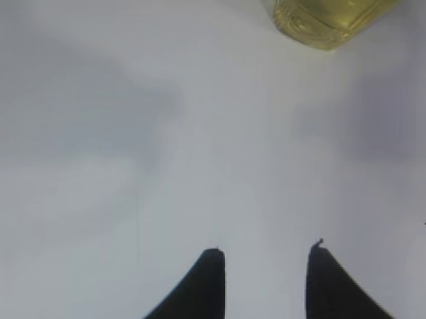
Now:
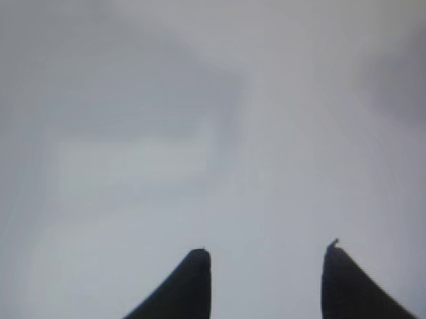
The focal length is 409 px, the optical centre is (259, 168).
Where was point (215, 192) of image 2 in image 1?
[116, 247]
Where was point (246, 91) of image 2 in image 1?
[154, 146]
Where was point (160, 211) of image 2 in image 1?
[53, 267]
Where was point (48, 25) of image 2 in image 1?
out of view
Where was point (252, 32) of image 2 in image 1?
[162, 90]
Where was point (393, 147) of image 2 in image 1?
[293, 204]
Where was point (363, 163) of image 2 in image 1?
[266, 219]
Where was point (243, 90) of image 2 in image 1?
[151, 145]
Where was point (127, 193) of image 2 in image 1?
[16, 247]
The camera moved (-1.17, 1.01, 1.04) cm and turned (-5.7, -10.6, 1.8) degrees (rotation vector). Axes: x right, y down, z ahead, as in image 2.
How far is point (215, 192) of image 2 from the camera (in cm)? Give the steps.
In image 1: (116, 247)
Lens distortion: small
Corrected for the turn = (116, 247) rotated by (5.7, 10.6, -1.8) degrees = (200, 206)
Shift in x = 200 - 215 = -15 px
Pixels from centre = 200 - 259 = -59 px
Depth = (focal length * move right - pixels from centre * move ahead) / shift = (409 * (-1.17) - (-59) * 1.04) / (-15) = (-478.53 - (-61.36)) / (-15) = -417.17 / (-15) = 27.8 cm
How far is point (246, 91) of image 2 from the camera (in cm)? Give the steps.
In image 1: (154, 146)
Lens distortion: small
Corrected for the turn = (154, 146) rotated by (5.7, 10.6, -1.8) degrees = (230, 108)
Shift in y = 108 - 91 = 17 px
Pixels from centre = 108 - 168 = -60 px
Depth = (focal length * move down - pixels from centre * move ahead) / shift = (409 * 1.01 - (-60) * 1.04) / 17 = (413.09 - (-62.4)) / 17 = 475.49 / 17 = 28.0 cm
